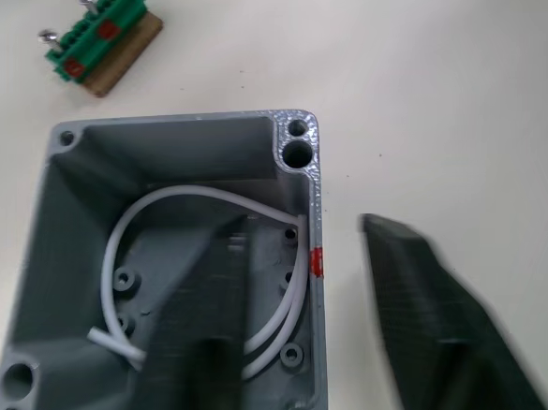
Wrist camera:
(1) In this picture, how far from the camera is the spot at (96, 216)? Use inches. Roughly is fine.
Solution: Roughly 4 in.
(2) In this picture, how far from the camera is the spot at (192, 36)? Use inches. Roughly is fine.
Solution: Roughly 6 in.
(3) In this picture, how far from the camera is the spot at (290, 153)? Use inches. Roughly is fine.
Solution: Roughly 4 in.
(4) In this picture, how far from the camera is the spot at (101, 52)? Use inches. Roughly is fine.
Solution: Roughly 6 in.
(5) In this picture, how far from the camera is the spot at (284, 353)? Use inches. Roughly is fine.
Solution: Roughly 4 in.
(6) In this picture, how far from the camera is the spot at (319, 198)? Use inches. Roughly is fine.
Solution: Roughly 3 in.
